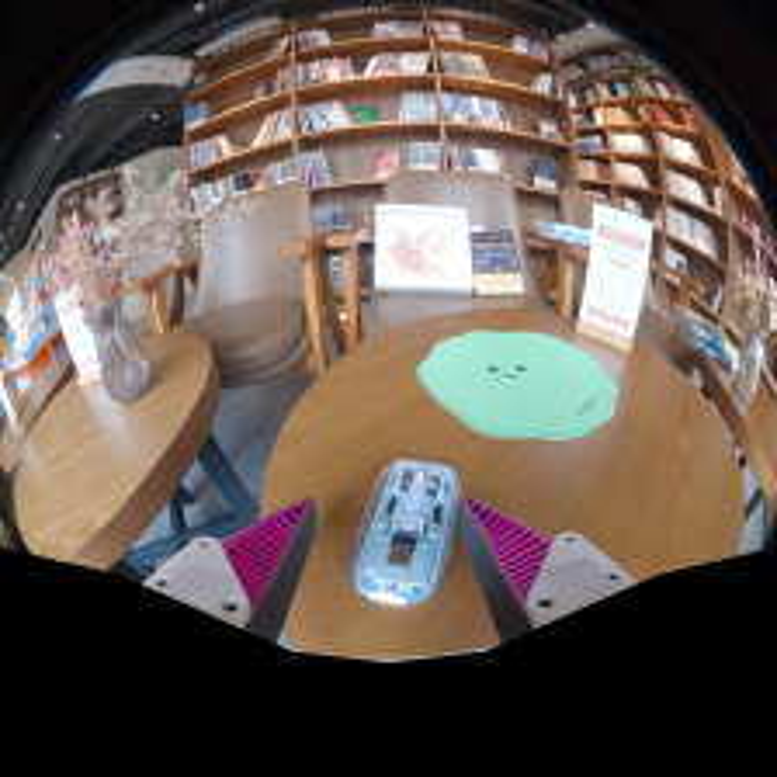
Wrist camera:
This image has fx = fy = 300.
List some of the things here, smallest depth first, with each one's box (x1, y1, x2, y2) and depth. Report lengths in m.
1. white sign stand: [576, 205, 652, 350], 0.311 m
2. mint green mouse pad: [416, 330, 617, 441], 0.321 m
3. dark blue book: [472, 229, 524, 295], 0.837 m
4. white framed picture: [375, 205, 475, 295], 0.851 m
5. brown leather chair: [361, 170, 545, 340], 0.851 m
6. brown leather chair: [180, 180, 326, 385], 0.909 m
7. dark blue book: [531, 160, 555, 191], 1.430 m

